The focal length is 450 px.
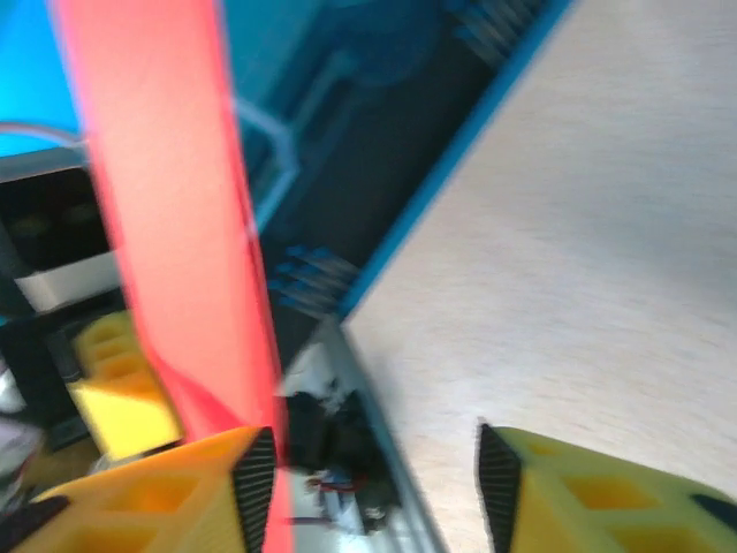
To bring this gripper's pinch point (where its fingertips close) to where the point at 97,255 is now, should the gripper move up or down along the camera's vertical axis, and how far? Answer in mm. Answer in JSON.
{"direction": "up", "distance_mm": 46}

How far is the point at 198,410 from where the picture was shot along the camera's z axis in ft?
0.49

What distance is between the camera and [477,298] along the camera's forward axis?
55.7 cm

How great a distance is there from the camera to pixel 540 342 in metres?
0.46

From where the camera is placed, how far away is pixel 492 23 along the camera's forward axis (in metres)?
0.71

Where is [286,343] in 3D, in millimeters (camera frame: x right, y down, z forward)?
(-163, 121, 874)

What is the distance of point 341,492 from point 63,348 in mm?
478

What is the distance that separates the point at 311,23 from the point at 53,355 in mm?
614

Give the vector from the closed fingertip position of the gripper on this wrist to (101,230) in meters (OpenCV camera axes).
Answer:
(-0.115, -0.056, 0.096)

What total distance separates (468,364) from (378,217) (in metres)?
0.37

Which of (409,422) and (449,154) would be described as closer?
(409,422)

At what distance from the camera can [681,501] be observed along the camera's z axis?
60 mm

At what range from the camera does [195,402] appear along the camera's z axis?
0.488 feet

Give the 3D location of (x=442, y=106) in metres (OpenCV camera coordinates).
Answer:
(0.121, -0.292, 0.752)

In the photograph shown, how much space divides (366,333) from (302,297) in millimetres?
173

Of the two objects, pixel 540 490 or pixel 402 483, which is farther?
pixel 402 483

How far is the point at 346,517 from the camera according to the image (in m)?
0.57

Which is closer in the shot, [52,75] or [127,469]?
[127,469]

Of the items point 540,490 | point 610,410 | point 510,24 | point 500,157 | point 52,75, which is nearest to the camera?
point 540,490

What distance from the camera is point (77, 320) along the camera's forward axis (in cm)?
18.2

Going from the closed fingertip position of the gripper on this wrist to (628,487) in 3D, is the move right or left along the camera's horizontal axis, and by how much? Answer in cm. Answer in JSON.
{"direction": "right", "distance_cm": 3.7}

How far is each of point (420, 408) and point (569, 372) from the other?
0.20 m

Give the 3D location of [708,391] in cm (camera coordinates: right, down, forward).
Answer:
(24.6, 8.0, 32.4)

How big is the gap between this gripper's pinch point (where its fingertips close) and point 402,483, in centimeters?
48.1

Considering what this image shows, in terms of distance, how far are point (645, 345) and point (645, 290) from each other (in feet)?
0.17

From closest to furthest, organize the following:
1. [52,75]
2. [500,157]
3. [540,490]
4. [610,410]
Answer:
[540,490], [610,410], [52,75], [500,157]

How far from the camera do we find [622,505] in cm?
6.8
